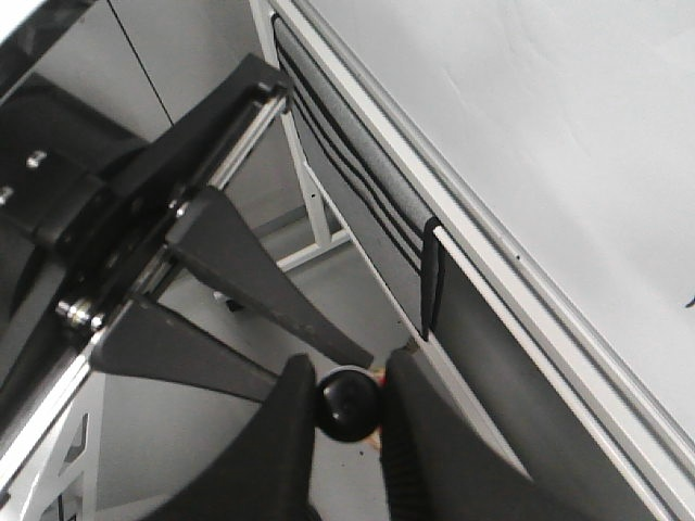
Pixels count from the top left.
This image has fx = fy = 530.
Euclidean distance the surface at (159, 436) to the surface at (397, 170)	955 mm
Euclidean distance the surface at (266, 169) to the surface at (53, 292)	1041 mm
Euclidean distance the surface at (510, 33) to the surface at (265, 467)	261 mm
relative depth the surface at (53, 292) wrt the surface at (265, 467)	69 mm
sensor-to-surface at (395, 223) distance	595 mm
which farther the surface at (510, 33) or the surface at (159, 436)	the surface at (159, 436)
